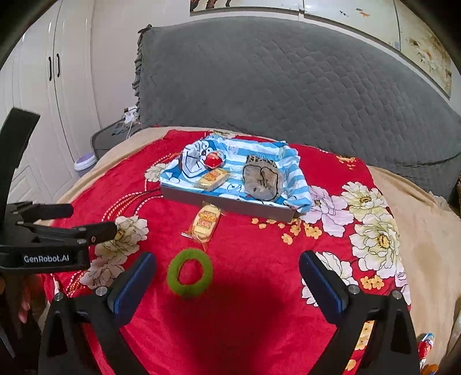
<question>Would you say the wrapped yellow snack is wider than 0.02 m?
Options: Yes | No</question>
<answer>Yes</answer>
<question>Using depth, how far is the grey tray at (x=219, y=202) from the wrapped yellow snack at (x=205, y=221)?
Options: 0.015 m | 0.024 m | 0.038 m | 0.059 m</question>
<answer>0.059 m</answer>
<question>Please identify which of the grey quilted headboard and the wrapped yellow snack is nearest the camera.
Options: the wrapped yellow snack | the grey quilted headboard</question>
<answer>the wrapped yellow snack</answer>
